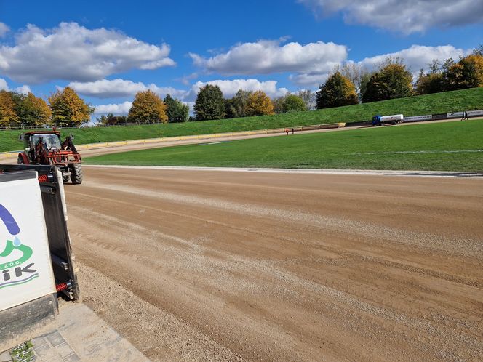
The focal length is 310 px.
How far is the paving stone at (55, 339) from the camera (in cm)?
344.0
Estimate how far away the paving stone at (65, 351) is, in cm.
324.2
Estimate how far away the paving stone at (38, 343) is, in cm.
341.0
